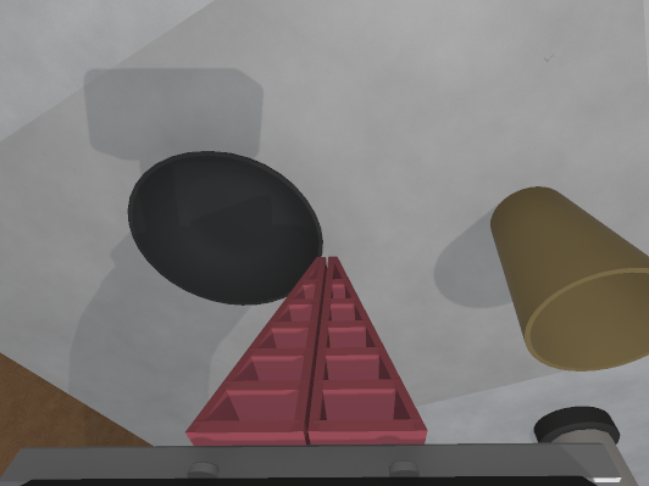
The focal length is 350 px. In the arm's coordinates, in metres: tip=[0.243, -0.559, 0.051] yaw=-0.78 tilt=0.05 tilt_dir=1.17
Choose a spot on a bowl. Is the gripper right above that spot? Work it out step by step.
Bowl: pixel (223, 227)
Going straight down, the gripper lands at: (344, 123)
Gap right in the image ≈ -0.098 m
Gap up in the image ≈ -0.081 m
Image right, in the arm's axes = (cos(yaw), sin(yaw)) = (cos(-0.78), sin(-0.78)) = (0.711, -0.703)
Image up, in the arm's axes = (-sin(yaw), cos(yaw)) = (0.703, 0.711)
Move = gap right × image right + gap up × image up = -0.098 × (0.711, -0.703) + (-0.081) × (0.703, 0.711) = (-0.127, 0.011) m
New position = tip + move = (0.243, -0.559) + (-0.127, 0.011) = (0.116, -0.548) m
Length of the move = √((-0.127)² + 0.011²) = 0.127 m
Lined up (within 0.02 m)? 0.127 ≥ 0.02, so no
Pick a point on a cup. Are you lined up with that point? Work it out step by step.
Cup: pixel (592, 311)
Going straight down, the gripper lands at: (344, 123)
Gap right in the image ≈ 0.161 m
Gap up in the image ≈ -0.106 m
Image right, in the arm's axes = (cos(yaw), sin(yaw)) = (cos(-0.78), sin(-0.78)) = (0.711, -0.703)
Image up, in the arm's axes = (-sin(yaw), cos(yaw)) = (0.703, 0.711)
Move = gap right × image right + gap up × image up = 0.161 × (0.711, -0.703) + (-0.106) × (0.703, 0.711) = (0.040, -0.189) m
New position = tip + move = (0.243, -0.559) + (0.040, -0.189) = (0.283, -0.748) m
Length of the move = √(0.040² + (-0.189)²) = 0.193 m
Lined up (within 0.02 m)? 0.193 ≥ 0.02, so no
